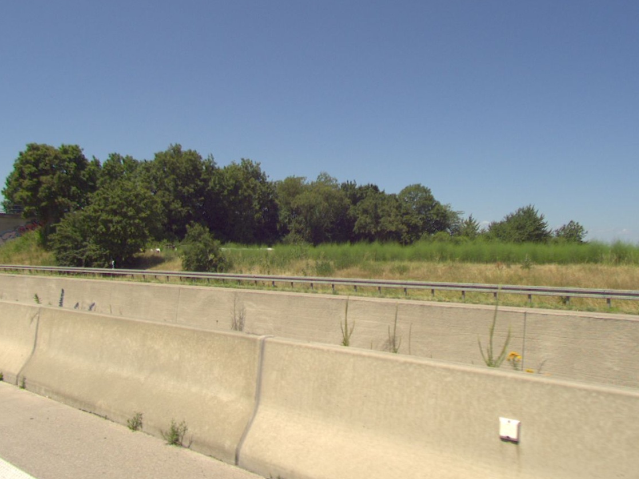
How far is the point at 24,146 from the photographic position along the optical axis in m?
64.2

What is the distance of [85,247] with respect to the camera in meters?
52.9

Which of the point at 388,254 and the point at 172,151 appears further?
the point at 172,151

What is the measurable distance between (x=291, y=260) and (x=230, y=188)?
94.7ft

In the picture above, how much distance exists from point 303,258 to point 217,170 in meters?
33.6

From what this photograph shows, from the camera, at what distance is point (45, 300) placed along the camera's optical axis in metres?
10.7

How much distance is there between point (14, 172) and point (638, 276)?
243 ft

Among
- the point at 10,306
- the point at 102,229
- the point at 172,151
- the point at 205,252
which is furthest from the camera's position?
the point at 172,151

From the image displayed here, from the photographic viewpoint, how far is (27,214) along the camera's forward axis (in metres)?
62.4

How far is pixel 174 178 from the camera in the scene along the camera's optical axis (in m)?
70.3

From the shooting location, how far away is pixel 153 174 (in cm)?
7093

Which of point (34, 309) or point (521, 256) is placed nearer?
point (34, 309)

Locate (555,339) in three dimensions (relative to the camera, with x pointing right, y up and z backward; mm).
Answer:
(1963, -816, -4870)

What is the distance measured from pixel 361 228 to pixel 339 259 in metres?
31.1

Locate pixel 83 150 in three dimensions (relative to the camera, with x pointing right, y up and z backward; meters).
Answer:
(-28.06, 10.30, -66.46)

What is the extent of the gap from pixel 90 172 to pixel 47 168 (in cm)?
458

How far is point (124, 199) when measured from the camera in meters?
51.0

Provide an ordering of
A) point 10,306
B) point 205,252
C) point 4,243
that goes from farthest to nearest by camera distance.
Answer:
point 4,243
point 205,252
point 10,306

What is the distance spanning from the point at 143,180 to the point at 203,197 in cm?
792

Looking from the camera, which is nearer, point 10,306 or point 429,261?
point 10,306

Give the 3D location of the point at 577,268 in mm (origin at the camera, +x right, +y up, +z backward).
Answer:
(13164, -1476, -29873)

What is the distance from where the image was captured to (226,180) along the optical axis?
72.2 metres

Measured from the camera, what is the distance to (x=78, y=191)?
213ft
